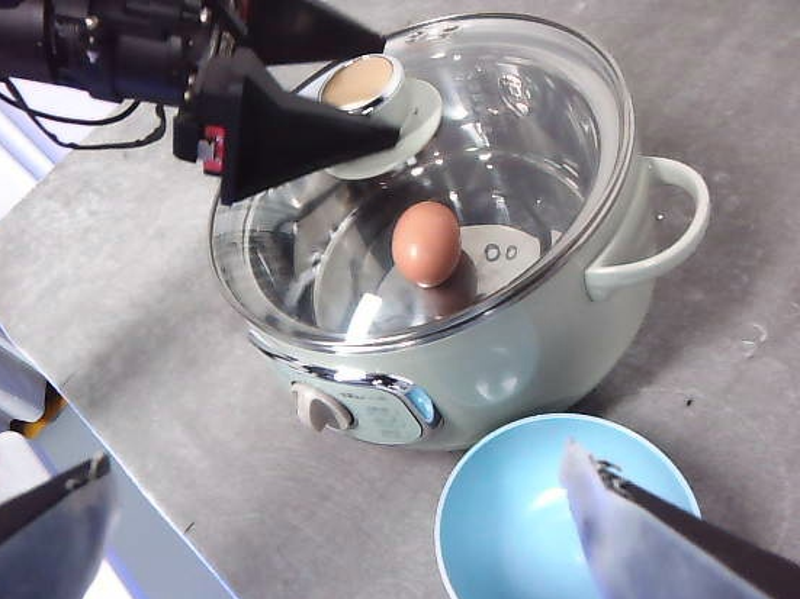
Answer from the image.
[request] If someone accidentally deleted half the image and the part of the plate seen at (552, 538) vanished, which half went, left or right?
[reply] right
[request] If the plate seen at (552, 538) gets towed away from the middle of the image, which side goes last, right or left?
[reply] left
